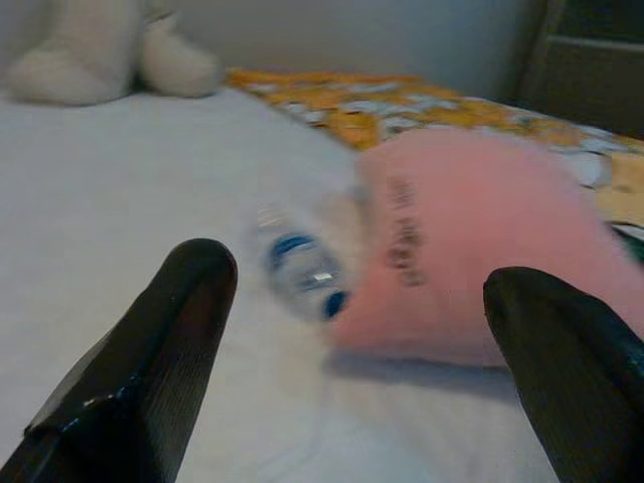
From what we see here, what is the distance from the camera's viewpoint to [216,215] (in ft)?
1.746

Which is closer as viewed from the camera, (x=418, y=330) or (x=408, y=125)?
(x=418, y=330)

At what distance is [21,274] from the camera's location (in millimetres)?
398

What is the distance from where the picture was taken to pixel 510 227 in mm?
312

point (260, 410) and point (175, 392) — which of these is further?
point (260, 410)

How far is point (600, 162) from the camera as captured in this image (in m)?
0.672

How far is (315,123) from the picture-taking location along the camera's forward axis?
0.933 meters

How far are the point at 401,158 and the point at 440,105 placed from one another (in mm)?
877

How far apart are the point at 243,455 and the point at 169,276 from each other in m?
0.232

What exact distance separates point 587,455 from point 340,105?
3.608 feet

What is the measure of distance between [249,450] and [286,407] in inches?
1.63

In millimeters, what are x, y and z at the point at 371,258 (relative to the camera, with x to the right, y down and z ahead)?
(37, 13, 334)

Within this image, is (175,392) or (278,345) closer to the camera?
(175,392)

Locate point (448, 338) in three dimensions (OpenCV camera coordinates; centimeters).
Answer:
(8.8, 6.9, 29.6)

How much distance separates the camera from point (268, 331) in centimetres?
36.5

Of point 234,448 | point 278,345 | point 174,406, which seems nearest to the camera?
point 174,406

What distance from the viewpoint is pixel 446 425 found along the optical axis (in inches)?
12.39

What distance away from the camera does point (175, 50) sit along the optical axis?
1.003 metres

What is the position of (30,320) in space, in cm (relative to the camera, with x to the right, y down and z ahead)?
(-25.1, 6.6, 34.8)

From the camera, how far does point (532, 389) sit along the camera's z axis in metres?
0.084

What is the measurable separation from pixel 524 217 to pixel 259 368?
9.47 inches

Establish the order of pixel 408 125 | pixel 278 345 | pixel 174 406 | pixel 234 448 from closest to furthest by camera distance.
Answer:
pixel 174 406 < pixel 234 448 < pixel 278 345 < pixel 408 125

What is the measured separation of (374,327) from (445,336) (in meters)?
0.051
